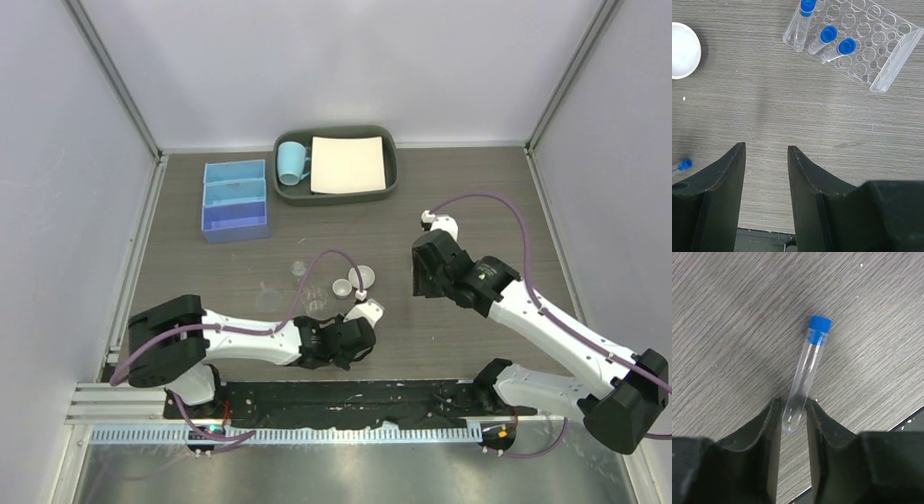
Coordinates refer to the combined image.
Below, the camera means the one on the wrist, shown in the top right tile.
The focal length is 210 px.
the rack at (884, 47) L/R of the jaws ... right
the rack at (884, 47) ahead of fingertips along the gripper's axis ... 15.3 cm
